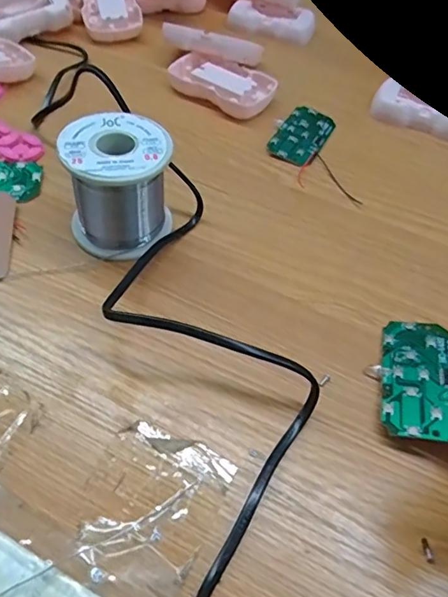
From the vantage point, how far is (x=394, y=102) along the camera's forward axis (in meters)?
0.417

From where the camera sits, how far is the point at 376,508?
23.3 centimetres

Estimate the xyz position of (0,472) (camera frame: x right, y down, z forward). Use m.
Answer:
(-0.099, 0.077, 0.228)

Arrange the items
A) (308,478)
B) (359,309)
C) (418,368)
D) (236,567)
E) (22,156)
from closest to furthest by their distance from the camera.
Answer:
(236,567) → (308,478) → (418,368) → (359,309) → (22,156)

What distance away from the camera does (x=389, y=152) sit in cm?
39.8

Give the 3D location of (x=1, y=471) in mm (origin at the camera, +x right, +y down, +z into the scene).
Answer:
(-99, 77, 229)

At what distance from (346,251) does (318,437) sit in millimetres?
131

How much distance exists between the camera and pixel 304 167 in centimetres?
37.9

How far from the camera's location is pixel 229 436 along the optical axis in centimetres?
24.8

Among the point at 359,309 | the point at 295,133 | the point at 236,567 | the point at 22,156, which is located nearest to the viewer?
the point at 236,567

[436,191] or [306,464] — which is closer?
[306,464]

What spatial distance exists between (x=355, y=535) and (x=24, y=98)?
1.328 feet

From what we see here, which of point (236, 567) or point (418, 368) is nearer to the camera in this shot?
point (236, 567)

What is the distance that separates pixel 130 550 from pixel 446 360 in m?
0.181

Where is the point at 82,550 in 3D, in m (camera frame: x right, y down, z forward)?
(-0.057, 0.102, 0.210)

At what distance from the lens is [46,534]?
213 mm

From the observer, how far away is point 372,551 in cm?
22.2

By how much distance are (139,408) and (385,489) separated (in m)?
0.122

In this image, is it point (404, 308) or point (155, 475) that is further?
point (404, 308)

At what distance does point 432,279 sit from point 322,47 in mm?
307

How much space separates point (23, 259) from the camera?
0.305 meters

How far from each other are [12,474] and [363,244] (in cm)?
24.3

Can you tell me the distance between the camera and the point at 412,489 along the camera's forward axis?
0.788ft
